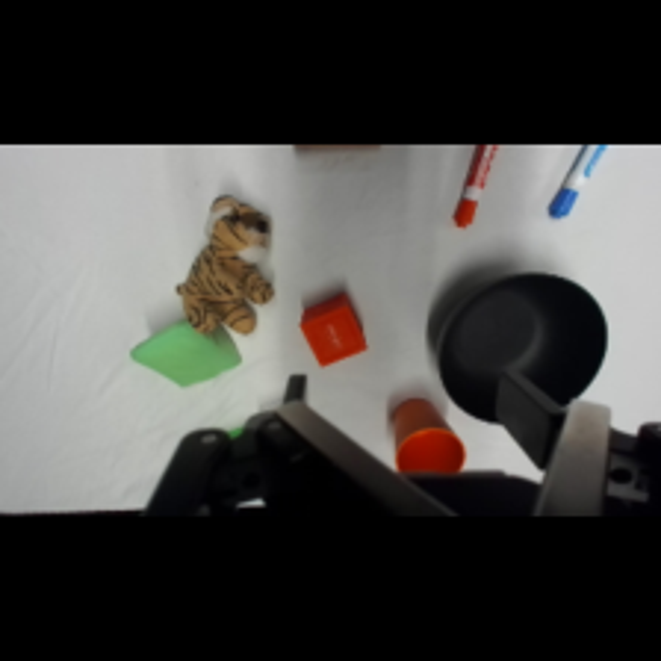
Q: Width of the green block @ (x=184, y=355) greater than 5 inches? True or false?
A: false
Q: dist the green block @ (x=184, y=355) to the toy tiger @ (x=219, y=284)? Answer in inches.
A: Around 4.3 inches, point to point.
Q: Which is farther away in this picture, the green block @ (x=184, y=355) or the toy tiger @ (x=219, y=284)?
A: I'd go with the green block.
